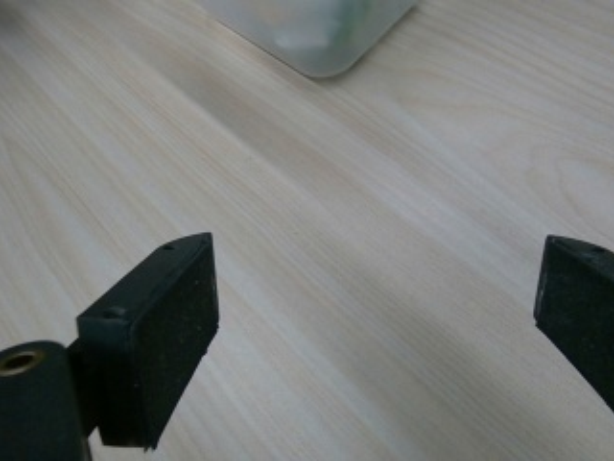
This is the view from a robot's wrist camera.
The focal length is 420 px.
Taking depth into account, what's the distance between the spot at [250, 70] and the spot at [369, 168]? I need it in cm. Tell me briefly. 10.5 cm
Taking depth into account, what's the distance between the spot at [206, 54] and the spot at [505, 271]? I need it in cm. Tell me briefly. 22.4 cm
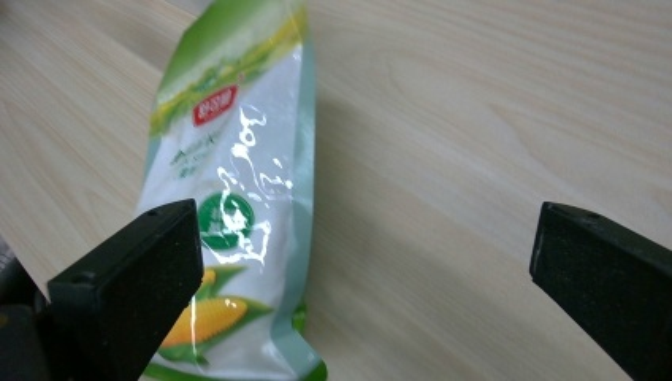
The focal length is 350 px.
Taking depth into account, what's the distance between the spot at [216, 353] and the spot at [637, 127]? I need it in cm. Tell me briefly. 22.5 cm
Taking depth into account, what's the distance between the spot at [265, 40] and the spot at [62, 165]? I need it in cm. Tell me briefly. 19.9 cm
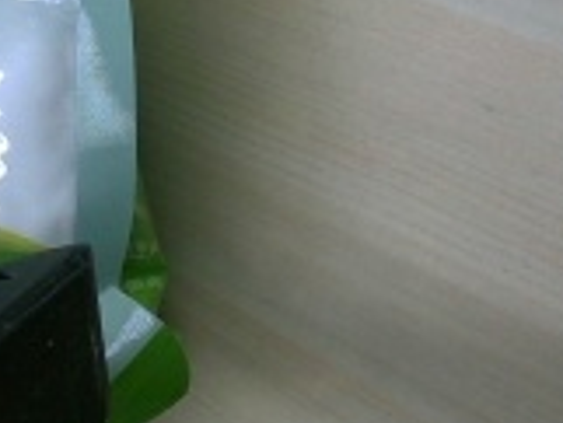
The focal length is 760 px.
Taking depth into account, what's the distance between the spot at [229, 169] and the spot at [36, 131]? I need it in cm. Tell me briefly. 5.4 cm
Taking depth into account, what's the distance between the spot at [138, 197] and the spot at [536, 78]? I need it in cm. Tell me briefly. 8.4 cm
